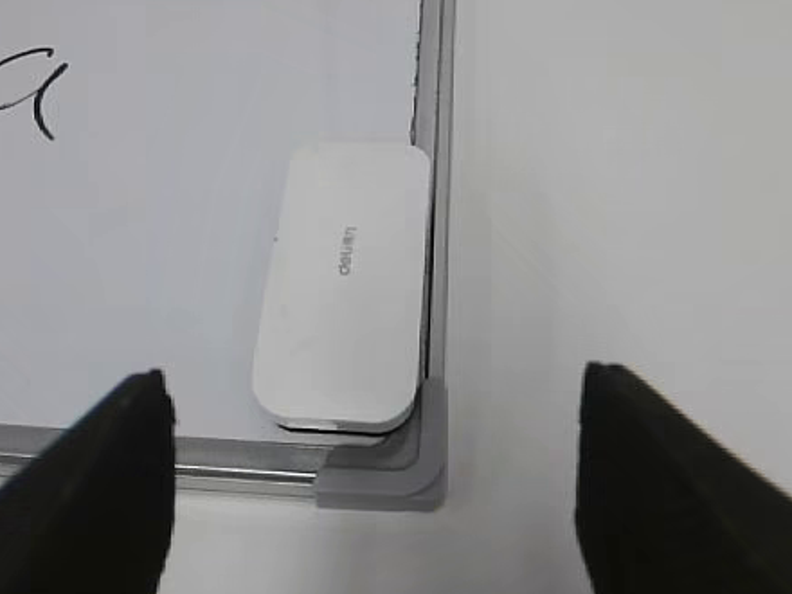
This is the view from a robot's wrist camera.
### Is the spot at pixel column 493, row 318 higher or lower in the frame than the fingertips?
higher

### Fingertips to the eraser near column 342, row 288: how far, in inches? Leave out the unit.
9.0

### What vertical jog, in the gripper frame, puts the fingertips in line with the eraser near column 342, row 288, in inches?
down: 3.5

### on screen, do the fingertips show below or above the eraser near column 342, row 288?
below

